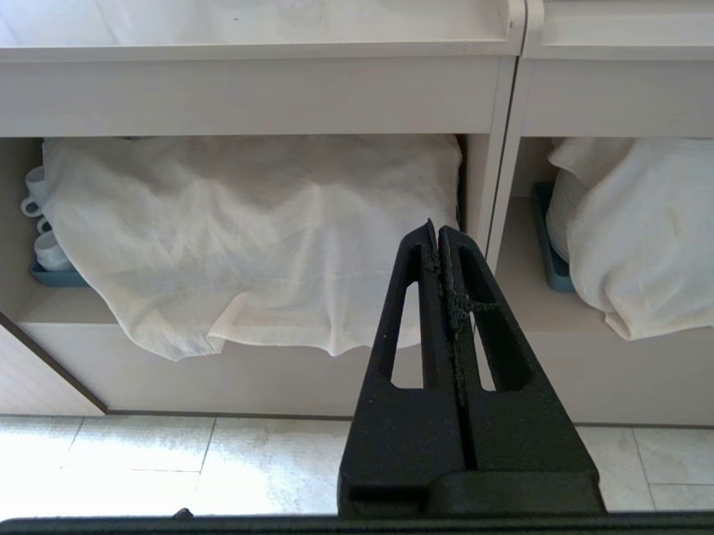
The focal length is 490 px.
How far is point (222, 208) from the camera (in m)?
0.756
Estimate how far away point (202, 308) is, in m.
0.849
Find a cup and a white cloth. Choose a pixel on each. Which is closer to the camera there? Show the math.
Cup: pixel (53, 258), depth: about 86.4 cm
White cloth: pixel (231, 232), depth: about 77.6 cm
Compare the depths: 77.6 < 86.4
Closer to the camera: white cloth
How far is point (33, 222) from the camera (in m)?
0.888
